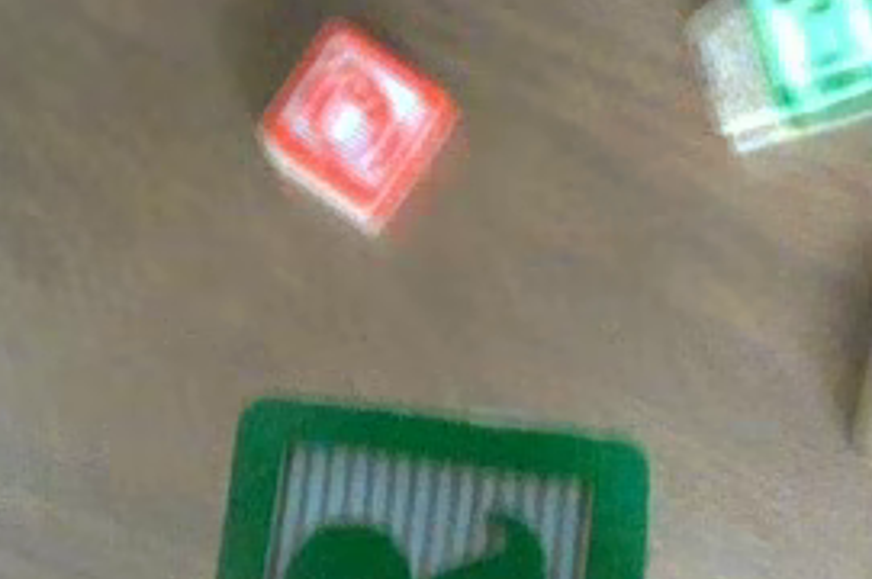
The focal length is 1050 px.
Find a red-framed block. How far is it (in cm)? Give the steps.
Position in the image: (355, 130)
Opposite edges: (290, 81), (426, 173)
Size in pixels = sqrt((426 - 290)^2 + (173 - 81)^2) = 164 px
Physical size ≈ 3.5 cm
Distance from the camera = focal length * physical size / size in pixels = 1050 * 3.5 / 164 = 22.4 cm
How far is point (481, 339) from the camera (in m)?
0.252
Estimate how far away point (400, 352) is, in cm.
25.1
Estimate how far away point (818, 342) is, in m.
0.255
